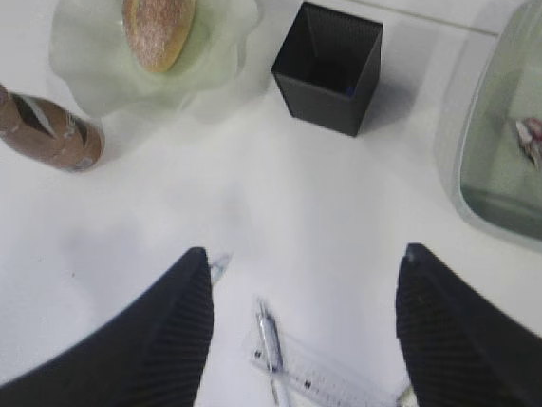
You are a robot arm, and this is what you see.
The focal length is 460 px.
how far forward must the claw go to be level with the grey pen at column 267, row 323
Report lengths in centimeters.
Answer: 22.5 centimeters more.
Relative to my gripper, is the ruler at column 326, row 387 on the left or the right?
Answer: The answer is right.
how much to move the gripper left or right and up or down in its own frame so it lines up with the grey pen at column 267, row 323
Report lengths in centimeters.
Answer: Move 2.7 centimeters left and 23.6 centimeters down.
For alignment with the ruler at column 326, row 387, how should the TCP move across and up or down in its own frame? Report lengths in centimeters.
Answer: Go 2.4 centimeters right and 27.6 centimeters down.
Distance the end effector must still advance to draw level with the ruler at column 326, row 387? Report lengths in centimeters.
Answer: It's 19.0 centimeters.
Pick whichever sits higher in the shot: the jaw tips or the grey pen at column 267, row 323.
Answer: The jaw tips are higher in the shot.
